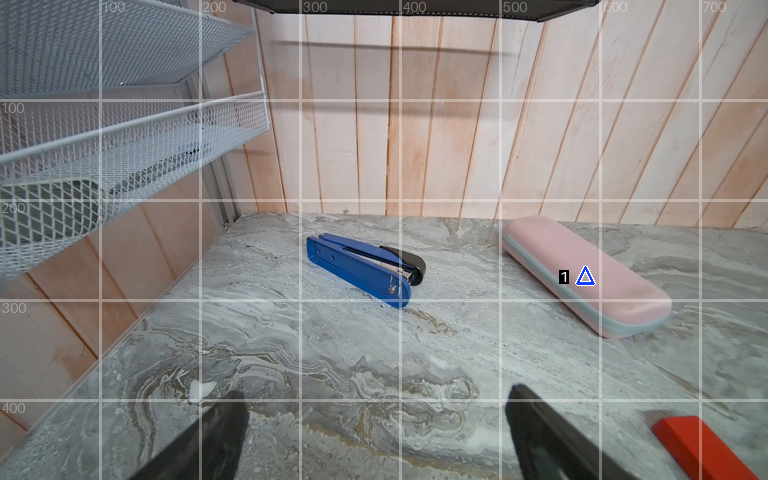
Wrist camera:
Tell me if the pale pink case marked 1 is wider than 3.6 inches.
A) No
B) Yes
A) No
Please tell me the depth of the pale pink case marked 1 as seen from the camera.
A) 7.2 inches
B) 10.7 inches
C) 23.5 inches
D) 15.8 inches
B) 10.7 inches
